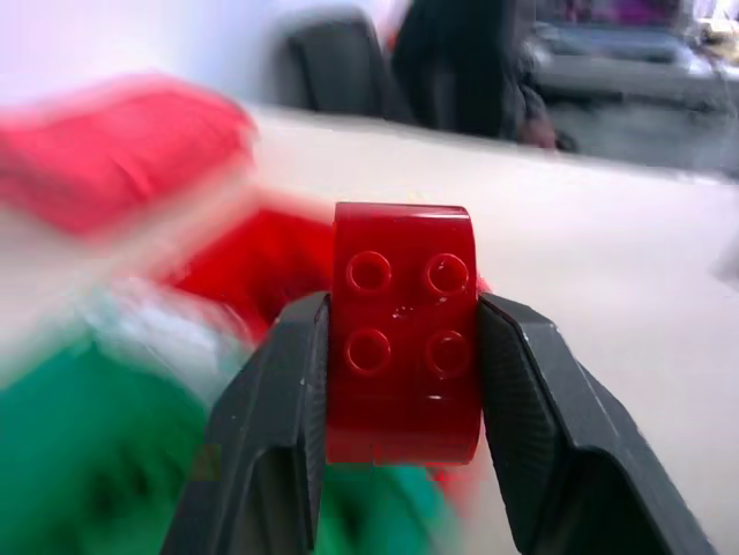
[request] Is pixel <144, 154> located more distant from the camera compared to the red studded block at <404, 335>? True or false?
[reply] true
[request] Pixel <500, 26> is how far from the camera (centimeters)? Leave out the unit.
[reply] 84.5
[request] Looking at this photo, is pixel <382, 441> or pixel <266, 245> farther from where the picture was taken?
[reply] pixel <266, 245>
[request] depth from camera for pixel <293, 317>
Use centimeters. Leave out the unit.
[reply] 8.5
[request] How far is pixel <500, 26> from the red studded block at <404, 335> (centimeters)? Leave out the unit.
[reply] 92.7
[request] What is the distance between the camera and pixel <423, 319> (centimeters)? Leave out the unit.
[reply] 9.3
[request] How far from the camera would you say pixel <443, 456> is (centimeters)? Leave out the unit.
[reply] 9.4
